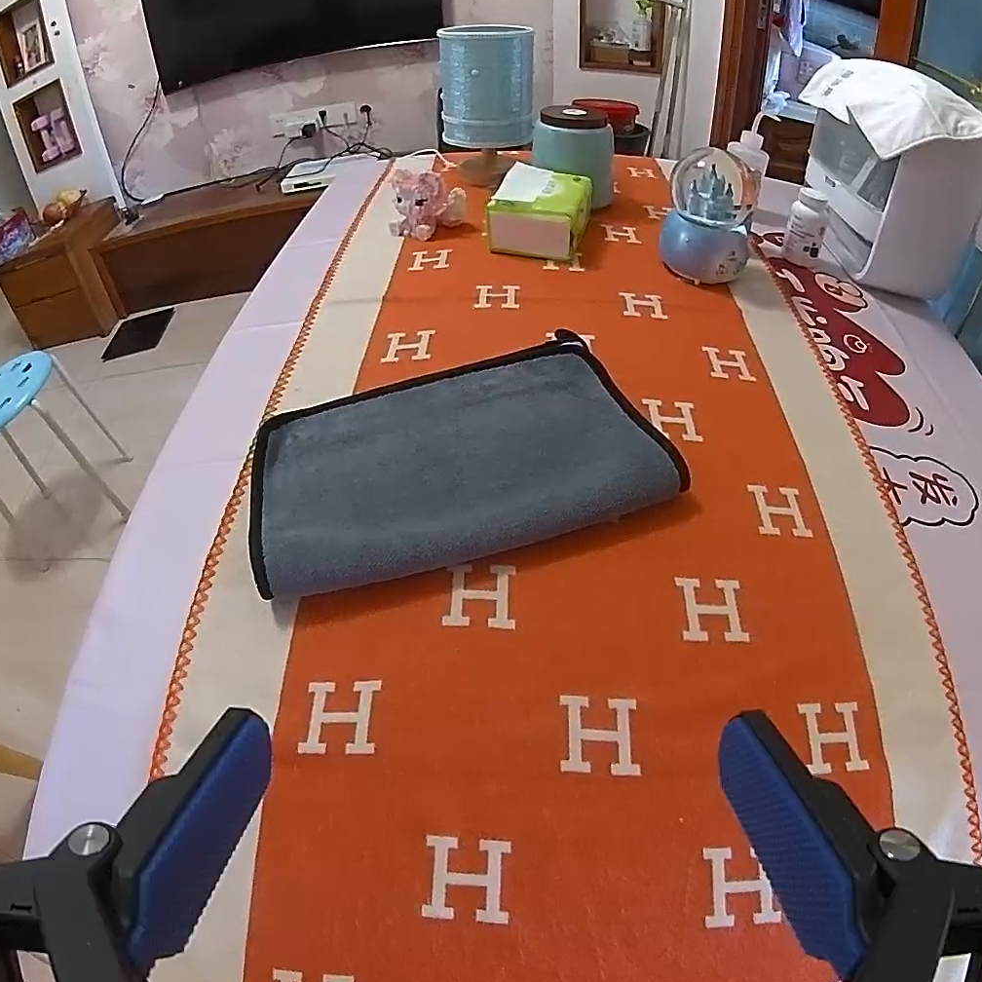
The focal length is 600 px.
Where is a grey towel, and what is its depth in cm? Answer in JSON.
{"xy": [459, 470], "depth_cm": 42.5}
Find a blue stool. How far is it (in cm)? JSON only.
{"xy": [6, 387], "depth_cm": 106.6}
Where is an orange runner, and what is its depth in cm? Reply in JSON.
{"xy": [590, 674], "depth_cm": 34.6}
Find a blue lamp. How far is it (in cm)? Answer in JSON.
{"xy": [485, 94], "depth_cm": 64.2}
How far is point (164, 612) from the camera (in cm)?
37.9
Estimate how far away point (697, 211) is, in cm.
54.3
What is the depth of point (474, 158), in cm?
78.1
